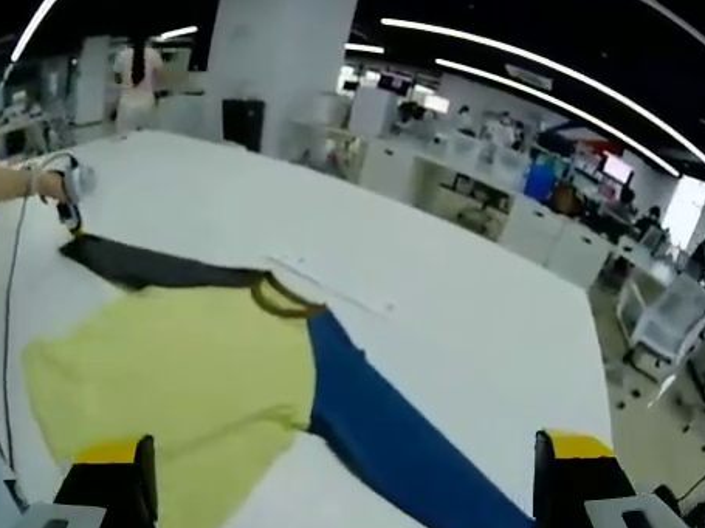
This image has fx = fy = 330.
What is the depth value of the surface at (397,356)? around 472 mm
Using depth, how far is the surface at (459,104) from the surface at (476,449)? around 7338 mm
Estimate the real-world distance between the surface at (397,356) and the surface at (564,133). around 7310 mm
